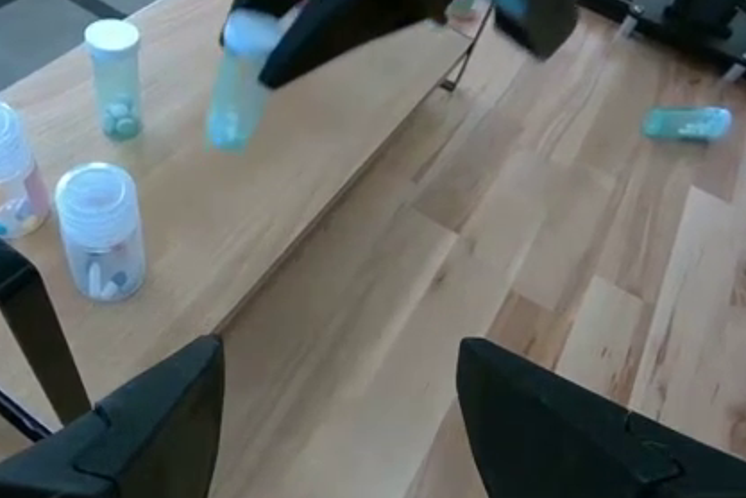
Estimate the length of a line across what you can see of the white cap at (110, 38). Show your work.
Physical size ≈ 2.5 cm
Edges: (84, 38), (138, 38)
Apparent size = 138 − 84 = 54 px
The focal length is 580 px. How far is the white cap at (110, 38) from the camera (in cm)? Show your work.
Depth = focal length × physical size / apparent size = 580 × 2.5 / 54 = 26.9 cm
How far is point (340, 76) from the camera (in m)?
0.389
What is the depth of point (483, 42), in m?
0.530
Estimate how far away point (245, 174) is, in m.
0.321
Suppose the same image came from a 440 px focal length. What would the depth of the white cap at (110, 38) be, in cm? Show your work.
Depth = focal length × physical size / apparent size = 440 × 2.5 / 54 = 20.4 cm
